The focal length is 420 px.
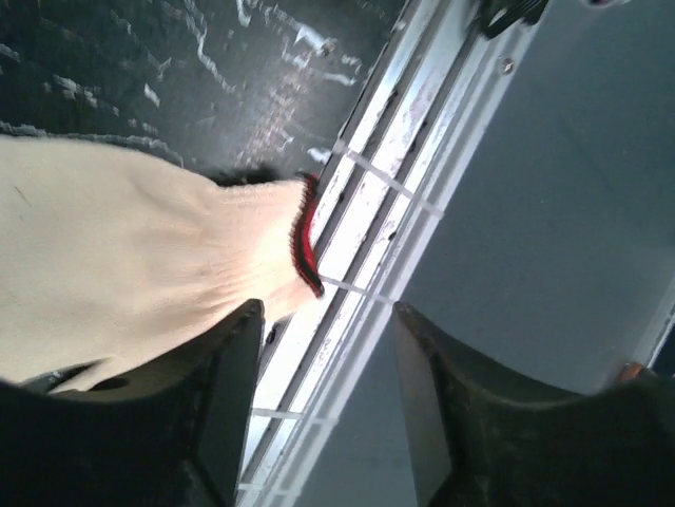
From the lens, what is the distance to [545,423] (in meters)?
0.042

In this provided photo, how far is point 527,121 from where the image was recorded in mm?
297

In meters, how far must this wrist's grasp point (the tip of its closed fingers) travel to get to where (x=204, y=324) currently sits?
0.081

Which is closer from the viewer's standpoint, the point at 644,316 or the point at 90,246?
the point at 90,246

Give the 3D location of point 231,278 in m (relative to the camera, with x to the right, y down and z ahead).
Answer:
(-0.049, 0.010, 0.206)

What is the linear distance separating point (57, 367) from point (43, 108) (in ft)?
0.353

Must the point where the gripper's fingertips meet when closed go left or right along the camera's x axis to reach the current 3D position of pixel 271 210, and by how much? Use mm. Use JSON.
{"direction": "left", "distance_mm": 27}

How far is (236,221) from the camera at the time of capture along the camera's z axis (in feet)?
0.634

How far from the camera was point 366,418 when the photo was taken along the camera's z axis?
29.5 centimetres

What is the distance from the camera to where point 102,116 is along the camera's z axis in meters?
0.168

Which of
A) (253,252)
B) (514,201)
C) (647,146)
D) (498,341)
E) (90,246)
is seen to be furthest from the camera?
(647,146)

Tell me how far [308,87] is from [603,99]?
0.271m

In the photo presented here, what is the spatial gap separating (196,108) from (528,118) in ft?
0.772

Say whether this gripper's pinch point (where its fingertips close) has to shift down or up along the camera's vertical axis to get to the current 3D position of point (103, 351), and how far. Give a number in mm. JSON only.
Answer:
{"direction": "down", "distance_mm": 24}

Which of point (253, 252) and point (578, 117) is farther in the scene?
point (578, 117)

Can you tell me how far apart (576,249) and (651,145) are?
13.3 centimetres

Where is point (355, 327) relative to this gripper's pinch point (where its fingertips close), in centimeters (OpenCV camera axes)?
(1.8, 2.7, 12.0)

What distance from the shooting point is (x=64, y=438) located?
0.130ft

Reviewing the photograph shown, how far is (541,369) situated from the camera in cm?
40.3

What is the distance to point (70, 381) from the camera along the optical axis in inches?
7.32

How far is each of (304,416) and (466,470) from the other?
21.9cm

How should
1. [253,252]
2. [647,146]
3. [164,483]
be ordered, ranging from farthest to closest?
[647,146] > [253,252] > [164,483]

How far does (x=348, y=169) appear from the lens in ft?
0.772

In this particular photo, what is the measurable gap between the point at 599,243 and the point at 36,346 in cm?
44.6

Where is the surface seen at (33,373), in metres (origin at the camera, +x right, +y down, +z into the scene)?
(-0.126, 0.049, 0.174)

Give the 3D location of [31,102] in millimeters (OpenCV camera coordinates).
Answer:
(-114, -59, 155)

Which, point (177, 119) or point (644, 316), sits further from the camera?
point (644, 316)
